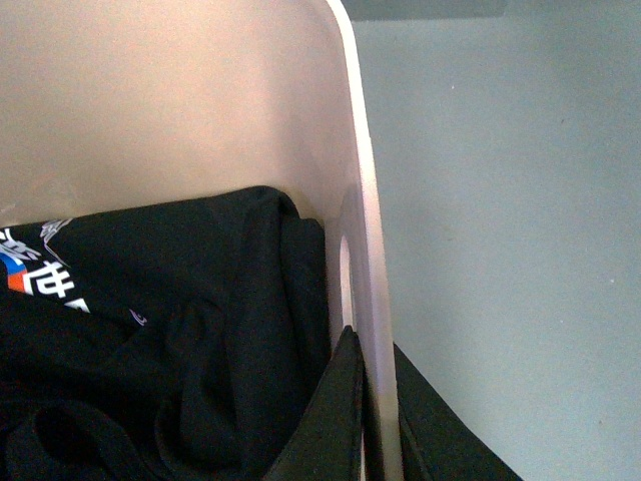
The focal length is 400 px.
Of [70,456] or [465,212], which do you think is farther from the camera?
[465,212]

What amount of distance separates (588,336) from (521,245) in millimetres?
112

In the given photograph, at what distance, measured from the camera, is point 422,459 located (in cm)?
6.1

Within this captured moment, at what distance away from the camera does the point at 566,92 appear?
0.538 meters

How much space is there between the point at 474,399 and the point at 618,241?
0.248 meters

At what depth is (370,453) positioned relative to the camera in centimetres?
7.9

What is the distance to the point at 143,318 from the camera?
0.846 feet

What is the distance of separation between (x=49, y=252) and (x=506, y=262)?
1.366ft

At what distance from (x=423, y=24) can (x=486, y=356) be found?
0.493m

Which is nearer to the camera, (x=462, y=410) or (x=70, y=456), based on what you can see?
(x=70, y=456)

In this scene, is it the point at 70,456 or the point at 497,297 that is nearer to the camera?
the point at 70,456

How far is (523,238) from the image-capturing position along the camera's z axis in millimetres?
443

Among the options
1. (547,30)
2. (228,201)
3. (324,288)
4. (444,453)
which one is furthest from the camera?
(547,30)

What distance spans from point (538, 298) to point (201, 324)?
0.347 m

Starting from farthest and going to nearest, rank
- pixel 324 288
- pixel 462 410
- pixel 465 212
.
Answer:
pixel 465 212 → pixel 462 410 → pixel 324 288

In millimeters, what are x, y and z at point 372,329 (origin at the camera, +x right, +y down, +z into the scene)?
(10, 16, 74)

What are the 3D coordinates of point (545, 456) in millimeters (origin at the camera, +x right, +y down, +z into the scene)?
(201, 189, 353)

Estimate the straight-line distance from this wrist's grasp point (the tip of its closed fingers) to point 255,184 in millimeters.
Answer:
141

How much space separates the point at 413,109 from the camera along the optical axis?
0.527m

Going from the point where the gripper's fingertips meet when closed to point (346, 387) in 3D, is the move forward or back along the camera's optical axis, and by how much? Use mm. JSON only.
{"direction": "back", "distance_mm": 25}

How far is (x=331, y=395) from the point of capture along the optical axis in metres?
0.074

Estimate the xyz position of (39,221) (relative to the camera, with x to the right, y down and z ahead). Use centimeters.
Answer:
(-18.0, -1.5, 25.2)

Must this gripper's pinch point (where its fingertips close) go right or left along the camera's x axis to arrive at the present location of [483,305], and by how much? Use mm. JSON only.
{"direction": "right", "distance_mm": 162}

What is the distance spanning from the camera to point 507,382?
38.2cm

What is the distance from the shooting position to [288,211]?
208 millimetres

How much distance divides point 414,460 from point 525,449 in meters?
0.371

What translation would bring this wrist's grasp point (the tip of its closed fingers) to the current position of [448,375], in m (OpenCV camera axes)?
(0.116, 0.103, 0.286)
